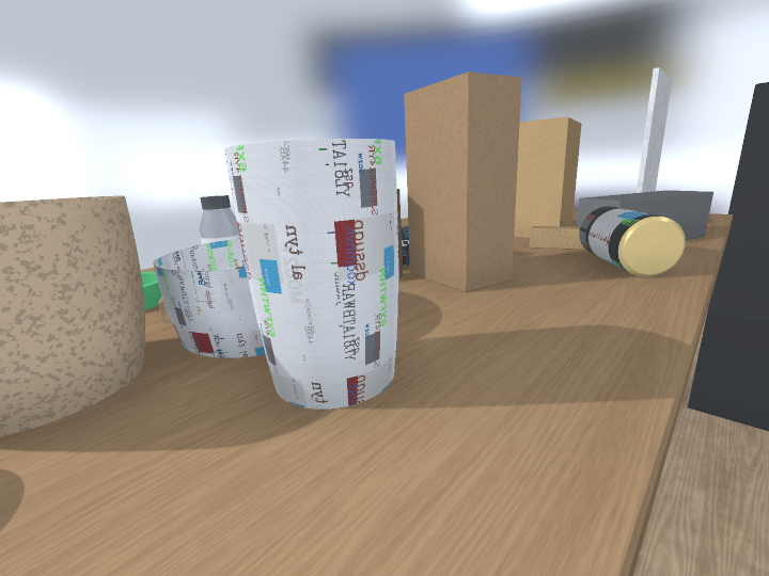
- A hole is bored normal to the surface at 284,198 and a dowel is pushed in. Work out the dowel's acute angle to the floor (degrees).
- 1°
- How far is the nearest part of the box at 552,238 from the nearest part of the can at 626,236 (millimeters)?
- 32mm
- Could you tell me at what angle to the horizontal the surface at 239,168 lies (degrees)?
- 90°
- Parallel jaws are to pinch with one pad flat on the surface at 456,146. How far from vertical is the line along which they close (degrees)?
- 90°
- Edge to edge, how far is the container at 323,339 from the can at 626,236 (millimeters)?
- 298mm
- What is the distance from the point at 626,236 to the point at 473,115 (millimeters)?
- 210mm
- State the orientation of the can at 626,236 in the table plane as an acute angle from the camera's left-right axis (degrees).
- 84°
